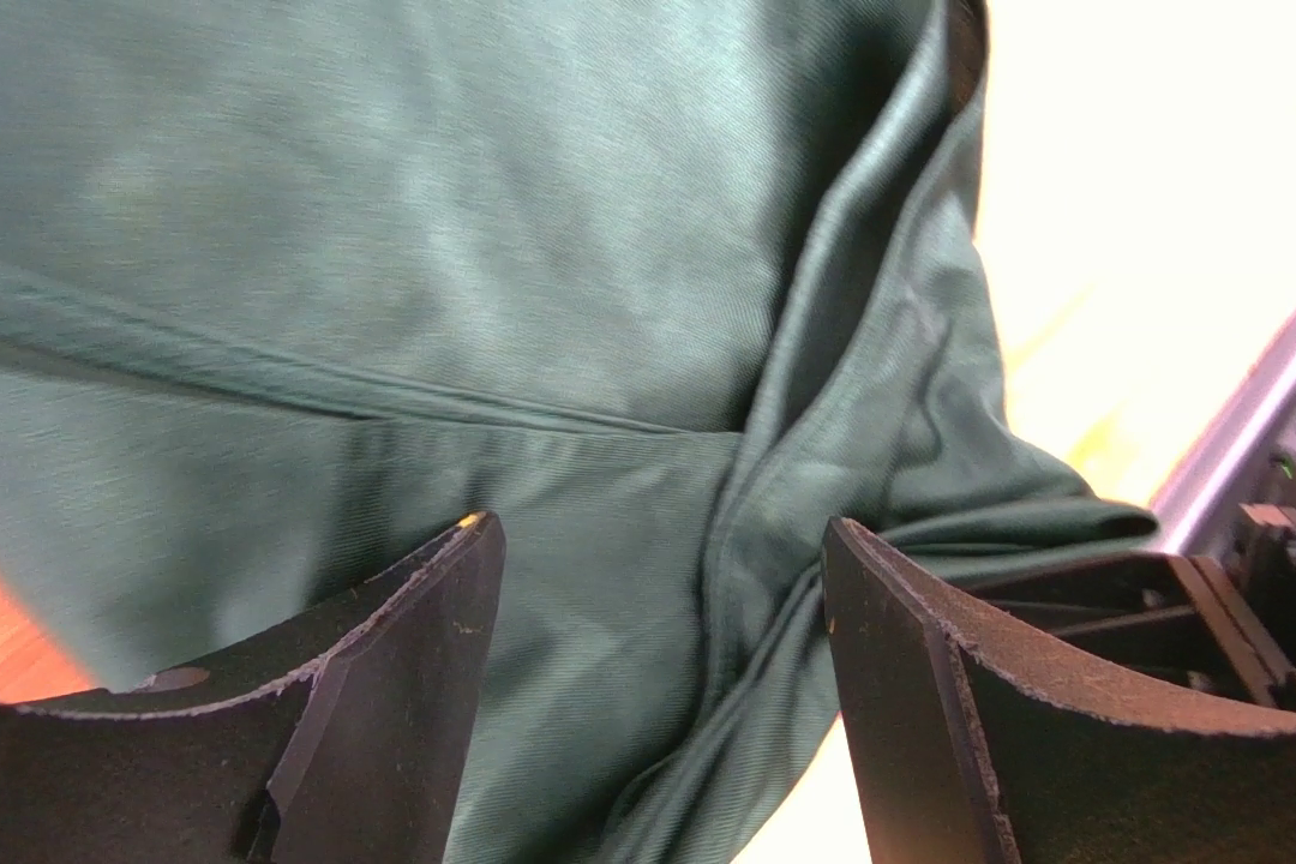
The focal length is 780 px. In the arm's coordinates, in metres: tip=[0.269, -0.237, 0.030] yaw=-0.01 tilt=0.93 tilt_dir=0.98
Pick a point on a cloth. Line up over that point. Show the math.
Cloth: pixel (360, 268)
Where the gripper would land: (581, 510)
Gap right in the image ≈ -0.047 m
Gap up in the image ≈ 0.051 m
Image right, in the arm's axes = (cos(yaw), sin(yaw)) = (cos(-0.01), sin(-0.01)) = (1.000, -0.010)
Image up, in the arm's axes = (-sin(yaw), cos(yaw)) = (0.010, 1.000)
Move = gap right * image right + gap up * image up = -0.047 * (1.000, -0.010) + 0.051 * (0.010, 1.000) = (-0.046, 0.051) m
Goal = tip + move = (0.269, -0.237) + (-0.046, 0.051) = (0.223, -0.186) m
Length of the move = sqrt((-0.046)^2 + 0.051^2) = 0.069 m
Already lined up (within 0.02 m)? 0.069 >= 0.02, so no
